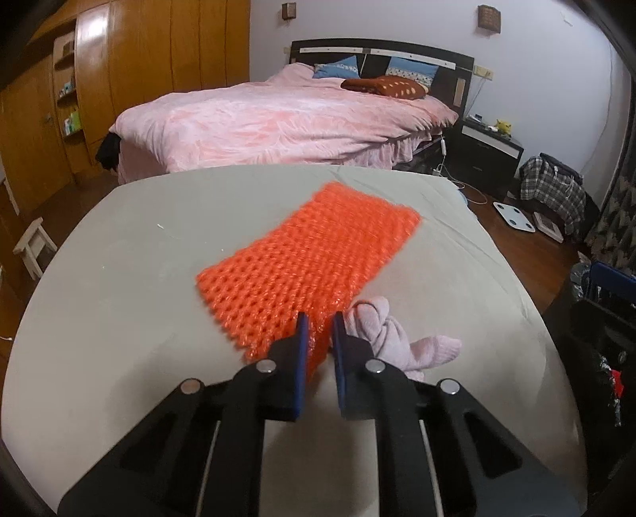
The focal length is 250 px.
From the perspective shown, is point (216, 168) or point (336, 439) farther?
point (216, 168)

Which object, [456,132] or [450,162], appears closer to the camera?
[456,132]

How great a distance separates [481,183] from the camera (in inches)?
57.86

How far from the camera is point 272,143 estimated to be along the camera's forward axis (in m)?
0.485

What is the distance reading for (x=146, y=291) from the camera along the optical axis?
16.3 cm

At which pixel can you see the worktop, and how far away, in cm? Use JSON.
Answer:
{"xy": [119, 302], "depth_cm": 15.1}

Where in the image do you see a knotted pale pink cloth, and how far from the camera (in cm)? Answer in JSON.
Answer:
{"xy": [382, 338], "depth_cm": 11.4}

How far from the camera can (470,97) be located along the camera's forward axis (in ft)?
4.545

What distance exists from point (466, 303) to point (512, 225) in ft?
5.009

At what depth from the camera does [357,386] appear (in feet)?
0.236

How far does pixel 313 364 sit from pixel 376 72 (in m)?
2.347

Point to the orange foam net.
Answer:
(306, 263)

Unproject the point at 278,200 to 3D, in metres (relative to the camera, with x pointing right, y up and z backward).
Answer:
(-0.045, 0.065, -0.257)

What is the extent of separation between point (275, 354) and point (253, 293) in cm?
7.4

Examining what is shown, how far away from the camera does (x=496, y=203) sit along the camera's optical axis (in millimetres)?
1371

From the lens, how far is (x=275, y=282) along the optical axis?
0.534 ft

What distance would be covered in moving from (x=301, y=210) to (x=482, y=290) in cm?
17.7

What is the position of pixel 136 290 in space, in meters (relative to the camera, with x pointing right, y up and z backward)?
(-0.154, -0.025, -0.162)

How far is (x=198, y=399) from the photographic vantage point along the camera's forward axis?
5.8cm
